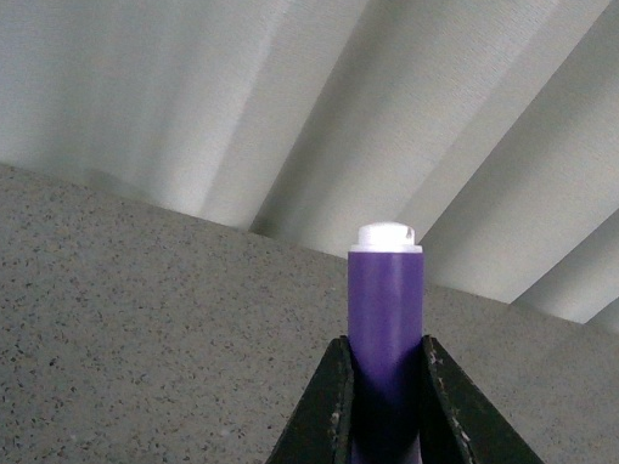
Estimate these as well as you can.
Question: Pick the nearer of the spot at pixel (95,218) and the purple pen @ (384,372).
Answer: The purple pen @ (384,372)

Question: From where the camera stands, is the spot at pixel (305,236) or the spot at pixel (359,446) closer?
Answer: The spot at pixel (359,446)

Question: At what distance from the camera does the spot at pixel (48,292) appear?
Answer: Approx. 28.2 centimetres

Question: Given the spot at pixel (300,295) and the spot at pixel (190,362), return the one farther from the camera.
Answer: The spot at pixel (300,295)

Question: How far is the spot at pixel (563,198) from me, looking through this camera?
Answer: Approx. 43.7 centimetres

